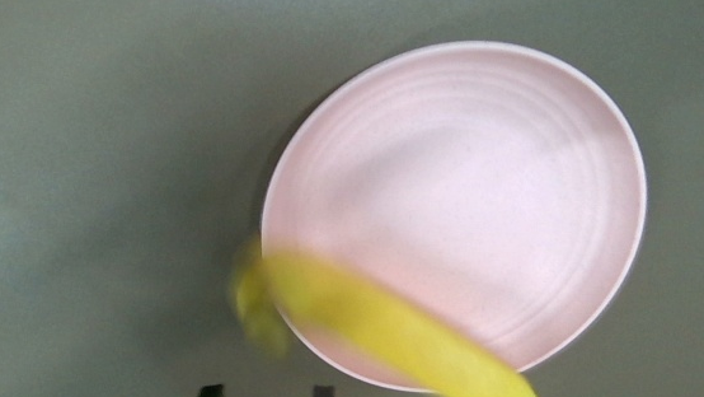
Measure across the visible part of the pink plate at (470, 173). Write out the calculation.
Physical span ≈ 18.8 cm
Edge pixels: (315, 110), (633, 258)
Apparent span = √((633 − 315)² + (258 − 110)²) = 351 px
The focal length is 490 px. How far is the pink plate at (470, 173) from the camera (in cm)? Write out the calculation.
Depth = focal length × physical span ÷ apparent span = 490 × 18.8 ÷ 351 = 26.2 cm
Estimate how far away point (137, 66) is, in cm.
24.8
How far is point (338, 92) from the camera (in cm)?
23.8
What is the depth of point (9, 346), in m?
0.316
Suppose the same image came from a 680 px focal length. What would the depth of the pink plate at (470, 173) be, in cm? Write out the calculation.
Depth = focal length × physical span ÷ apparent span = 680 × 18.8 ÷ 351 = 36.4 cm
